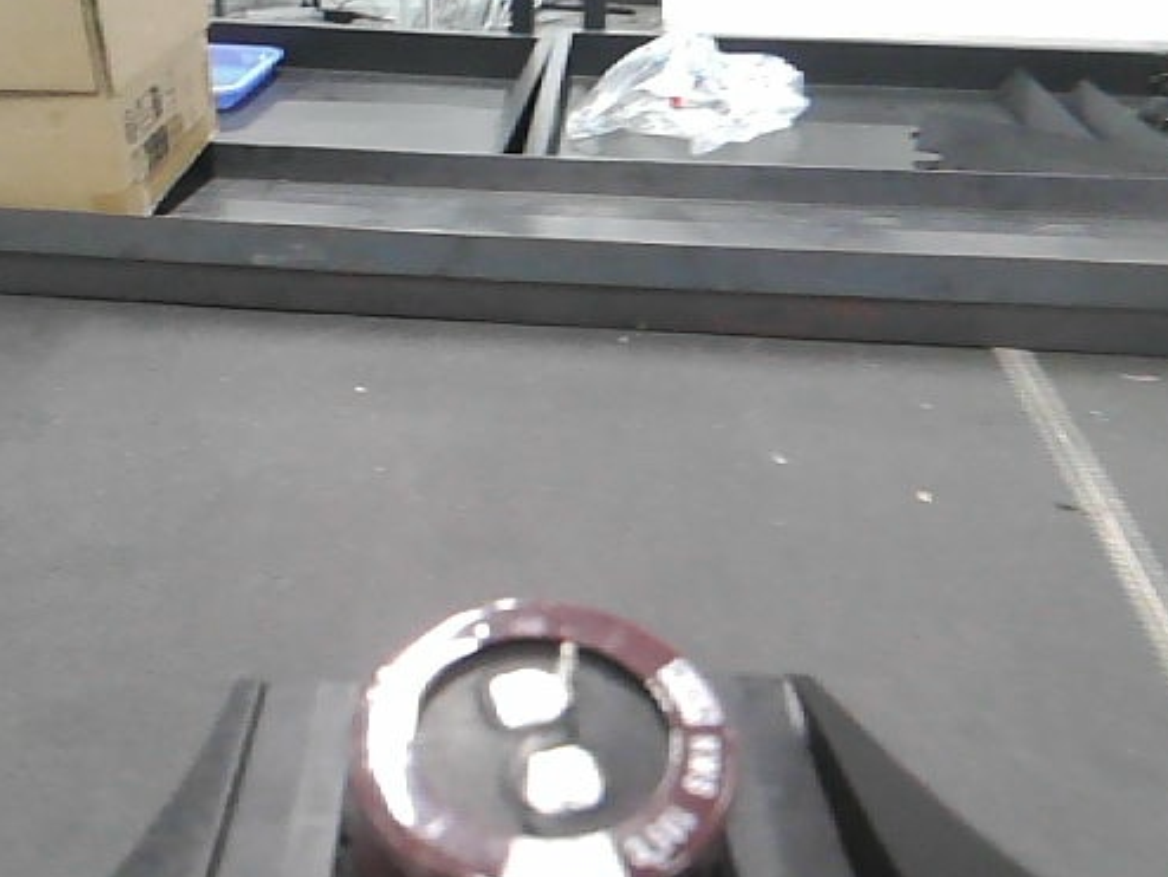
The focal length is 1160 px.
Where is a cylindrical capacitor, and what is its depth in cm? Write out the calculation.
Position in the image: (540, 781)
Edges: (351, 826), (722, 826)
Apparent span = 722 - 351 = 371 px
Real span ≈ 2.8 cm
Distance from the camera = focal length * real span / apparent span = 1160 * 2.8 / 371 = 8.8 cm
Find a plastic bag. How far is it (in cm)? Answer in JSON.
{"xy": [677, 88], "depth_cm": 134.2}
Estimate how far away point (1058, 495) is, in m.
0.736
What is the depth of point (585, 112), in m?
1.329
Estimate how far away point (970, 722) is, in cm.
58.4
